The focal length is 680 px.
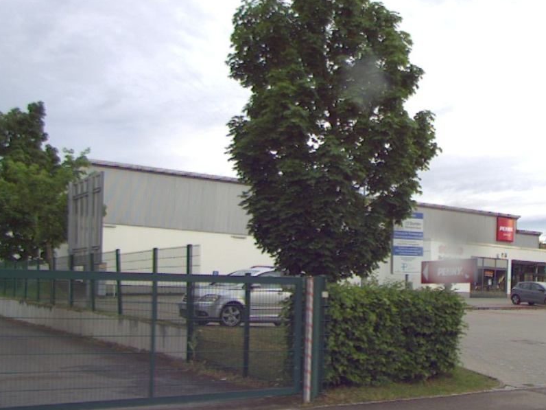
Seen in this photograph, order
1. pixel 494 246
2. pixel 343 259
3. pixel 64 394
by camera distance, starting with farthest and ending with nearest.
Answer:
pixel 494 246
pixel 343 259
pixel 64 394

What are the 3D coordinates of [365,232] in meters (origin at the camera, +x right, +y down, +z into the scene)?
(1.71, 0.48, 12.37)

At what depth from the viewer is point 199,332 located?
1387 cm

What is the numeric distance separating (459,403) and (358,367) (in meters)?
2.02

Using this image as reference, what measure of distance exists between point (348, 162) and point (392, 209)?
165 centimetres

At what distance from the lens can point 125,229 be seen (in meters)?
44.8

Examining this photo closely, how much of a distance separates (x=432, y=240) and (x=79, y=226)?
32367 mm

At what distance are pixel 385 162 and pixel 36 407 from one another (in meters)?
7.28

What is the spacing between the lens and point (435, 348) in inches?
448

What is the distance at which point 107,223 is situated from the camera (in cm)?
4425

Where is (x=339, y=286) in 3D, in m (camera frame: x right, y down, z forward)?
(1.03, 1.19, 10.30)

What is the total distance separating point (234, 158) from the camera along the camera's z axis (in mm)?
13921

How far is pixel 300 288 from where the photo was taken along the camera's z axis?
402 inches

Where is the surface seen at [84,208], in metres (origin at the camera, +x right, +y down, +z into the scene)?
(-6.32, 0.15, 23.25)

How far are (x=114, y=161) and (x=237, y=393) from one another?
37280 millimetres

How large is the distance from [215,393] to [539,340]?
414 inches

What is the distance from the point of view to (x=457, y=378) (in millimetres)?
10964

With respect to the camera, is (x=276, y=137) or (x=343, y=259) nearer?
(x=276, y=137)

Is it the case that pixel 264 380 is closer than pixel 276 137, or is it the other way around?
pixel 264 380

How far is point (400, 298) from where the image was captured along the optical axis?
36.0ft

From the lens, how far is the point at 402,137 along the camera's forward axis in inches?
491

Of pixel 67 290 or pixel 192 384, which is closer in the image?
pixel 192 384

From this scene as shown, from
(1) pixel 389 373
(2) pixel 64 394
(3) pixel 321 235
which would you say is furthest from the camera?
(3) pixel 321 235
